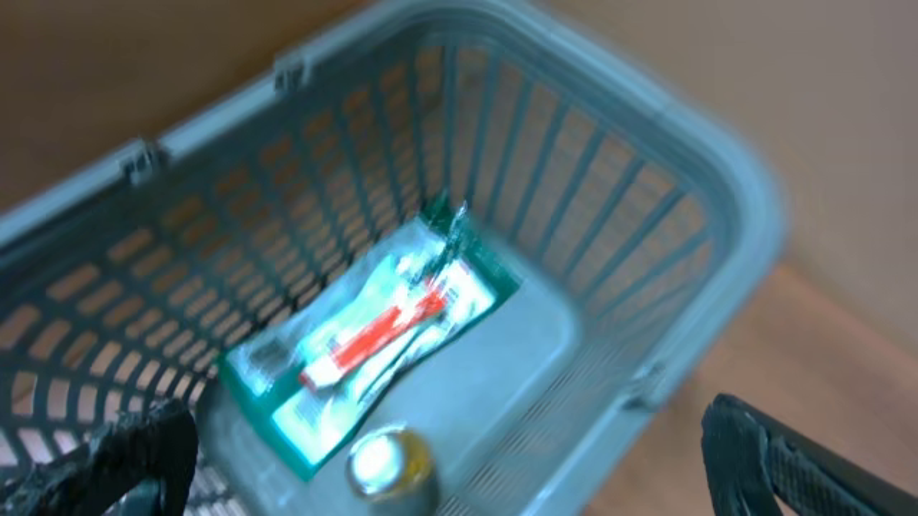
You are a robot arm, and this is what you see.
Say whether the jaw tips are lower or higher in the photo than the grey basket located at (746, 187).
lower
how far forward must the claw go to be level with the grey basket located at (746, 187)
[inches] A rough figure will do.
7 inches
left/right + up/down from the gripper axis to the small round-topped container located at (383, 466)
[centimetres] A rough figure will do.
5 centimetres left / 16 centimetres down
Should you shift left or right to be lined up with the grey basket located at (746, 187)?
right
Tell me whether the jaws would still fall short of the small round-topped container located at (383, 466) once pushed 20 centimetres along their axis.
no
